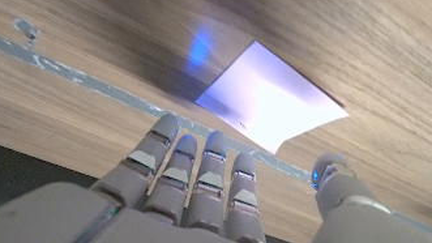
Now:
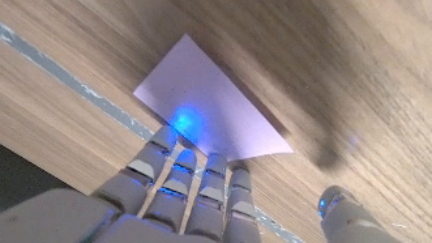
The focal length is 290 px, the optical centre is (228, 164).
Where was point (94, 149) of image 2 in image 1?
hidden
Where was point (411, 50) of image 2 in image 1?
out of view
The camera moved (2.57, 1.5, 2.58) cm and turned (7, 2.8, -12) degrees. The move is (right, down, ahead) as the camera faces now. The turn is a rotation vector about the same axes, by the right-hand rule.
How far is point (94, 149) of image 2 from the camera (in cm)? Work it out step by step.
In image 1: hidden, so can't triangulate
Depth by eye ≈ 19.8 cm
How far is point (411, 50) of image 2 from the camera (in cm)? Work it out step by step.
In image 1: out of view, so can't triangulate
Depth by eye ≈ 8.2 cm
